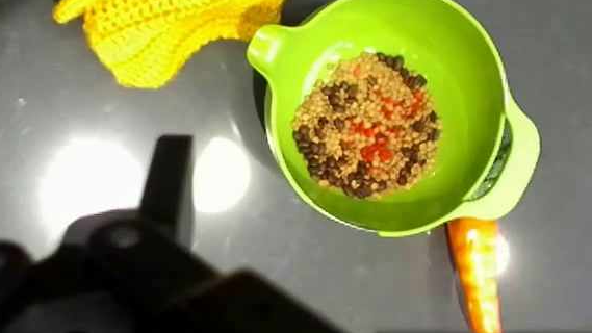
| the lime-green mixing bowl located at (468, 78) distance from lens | 641 millimetres. |
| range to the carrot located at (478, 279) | 682 millimetres. |
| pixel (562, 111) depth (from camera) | 734 millimetres. |
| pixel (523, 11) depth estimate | 705 millimetres. |
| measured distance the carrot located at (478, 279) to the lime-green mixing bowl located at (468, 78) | 176 millimetres. |
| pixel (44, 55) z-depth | 588 millimetres. |
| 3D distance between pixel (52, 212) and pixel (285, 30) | 238 millimetres. |
